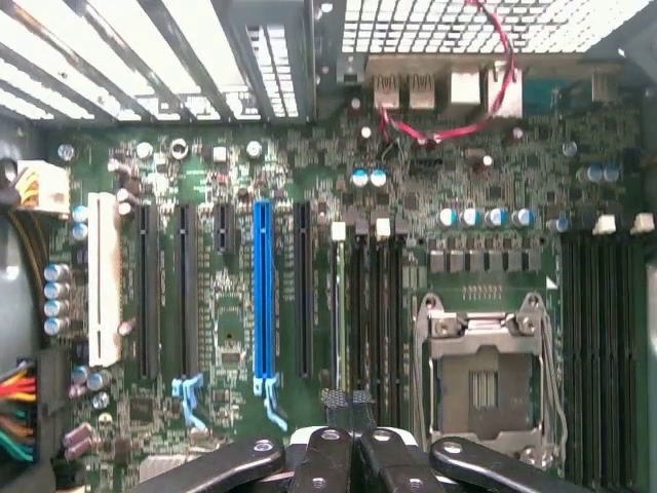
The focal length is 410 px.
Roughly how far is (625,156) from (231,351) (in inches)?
9.49

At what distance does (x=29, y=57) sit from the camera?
0.142 metres

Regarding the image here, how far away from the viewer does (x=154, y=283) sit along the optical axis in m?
0.210

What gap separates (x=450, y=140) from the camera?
0.720 ft

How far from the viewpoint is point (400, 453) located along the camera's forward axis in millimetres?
90

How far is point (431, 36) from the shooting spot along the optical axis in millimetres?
168

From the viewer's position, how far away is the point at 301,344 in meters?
0.212

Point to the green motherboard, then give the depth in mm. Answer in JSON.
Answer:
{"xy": [235, 340], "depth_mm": 216}

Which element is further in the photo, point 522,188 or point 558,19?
point 522,188

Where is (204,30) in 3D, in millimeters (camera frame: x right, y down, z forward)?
(-40, -71, 129)

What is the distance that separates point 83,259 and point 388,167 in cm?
16.9

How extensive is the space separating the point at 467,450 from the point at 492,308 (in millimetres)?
142

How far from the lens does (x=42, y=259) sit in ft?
0.692

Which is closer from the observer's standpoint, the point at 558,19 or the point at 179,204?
the point at 558,19

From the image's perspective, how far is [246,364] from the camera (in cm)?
21.6

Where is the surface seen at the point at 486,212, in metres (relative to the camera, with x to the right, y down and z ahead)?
(0.086, -0.021, 0.219)

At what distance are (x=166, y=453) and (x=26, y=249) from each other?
130 millimetres

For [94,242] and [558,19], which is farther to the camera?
[94,242]
